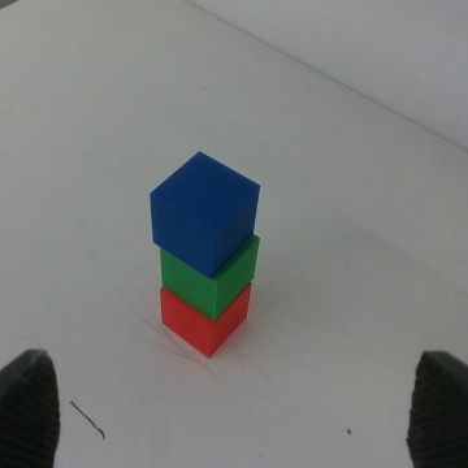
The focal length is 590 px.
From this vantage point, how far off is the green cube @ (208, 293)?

401 mm.

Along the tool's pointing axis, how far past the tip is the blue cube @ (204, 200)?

245 mm.

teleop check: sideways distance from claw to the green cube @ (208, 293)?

Left by 7 mm.

